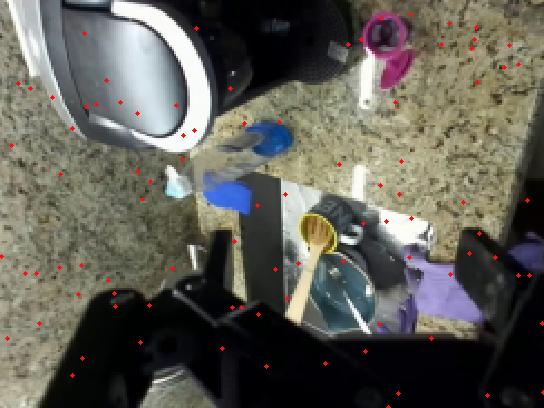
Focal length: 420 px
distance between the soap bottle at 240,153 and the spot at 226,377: 561 mm
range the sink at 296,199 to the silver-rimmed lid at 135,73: 619 mm
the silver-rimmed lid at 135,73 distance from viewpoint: 385 mm
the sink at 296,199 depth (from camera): 965 mm
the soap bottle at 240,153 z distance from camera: 644 mm
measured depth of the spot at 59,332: 749 mm
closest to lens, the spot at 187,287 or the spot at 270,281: the spot at 187,287
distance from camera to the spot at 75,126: 505 mm
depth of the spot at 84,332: 94 mm
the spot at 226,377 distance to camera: 98 mm
